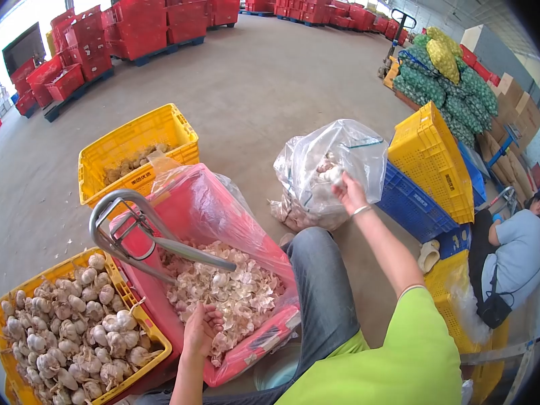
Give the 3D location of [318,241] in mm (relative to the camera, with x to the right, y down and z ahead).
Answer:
(106, 84, 436)

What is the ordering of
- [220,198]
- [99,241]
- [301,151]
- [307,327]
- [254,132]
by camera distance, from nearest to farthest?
[99,241]
[307,327]
[301,151]
[220,198]
[254,132]

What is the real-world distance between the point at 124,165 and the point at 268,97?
3.946 feet

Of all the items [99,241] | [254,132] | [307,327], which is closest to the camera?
[99,241]

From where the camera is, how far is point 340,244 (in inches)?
39.64

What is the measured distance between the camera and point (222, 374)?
15.39 inches

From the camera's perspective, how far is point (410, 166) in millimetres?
827

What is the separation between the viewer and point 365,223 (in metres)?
0.43

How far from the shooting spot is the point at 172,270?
29.30 inches

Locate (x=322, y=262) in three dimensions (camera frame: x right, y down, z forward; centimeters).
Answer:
(11.2, 12.6, 41.7)

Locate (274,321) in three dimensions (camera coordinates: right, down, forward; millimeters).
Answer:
(17, 333, 513)

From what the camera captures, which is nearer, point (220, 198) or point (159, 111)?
point (220, 198)

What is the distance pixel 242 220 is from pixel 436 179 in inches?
35.98

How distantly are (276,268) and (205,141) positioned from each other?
0.97m

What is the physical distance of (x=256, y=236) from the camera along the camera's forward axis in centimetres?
61.6

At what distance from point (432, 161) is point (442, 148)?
94 mm

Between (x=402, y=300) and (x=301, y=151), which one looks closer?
(x=402, y=300)

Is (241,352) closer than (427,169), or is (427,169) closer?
(241,352)

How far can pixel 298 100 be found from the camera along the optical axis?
1580 millimetres

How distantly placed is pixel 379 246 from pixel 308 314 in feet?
0.72

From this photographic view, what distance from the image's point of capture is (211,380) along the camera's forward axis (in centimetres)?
38.1

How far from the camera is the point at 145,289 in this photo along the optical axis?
49.9 centimetres

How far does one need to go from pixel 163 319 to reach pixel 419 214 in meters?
1.26
